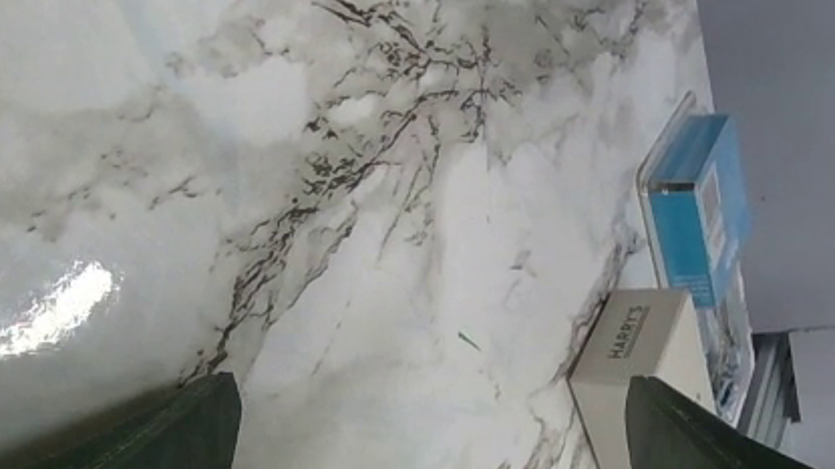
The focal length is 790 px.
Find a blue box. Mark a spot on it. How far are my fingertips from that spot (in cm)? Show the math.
Where the fingertips would meet: pixel (430, 395), depth ≈ 14.9 cm
Blue box: pixel (693, 176), depth ≈ 36.5 cm
Ahead = object depth − fingertip depth = 36.5 − 14.9 = 21.6 cm
Right of the fingertips ≈ 11.2 cm
Down from the fingertips ≈ -7.4 cm
Distance = √(ahead² + right² + down²) = √(21.6² + 11.2² + (-7.4)²) = 25.4 cm
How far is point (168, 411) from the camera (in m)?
0.12
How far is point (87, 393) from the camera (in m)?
0.13
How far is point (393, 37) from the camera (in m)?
0.20
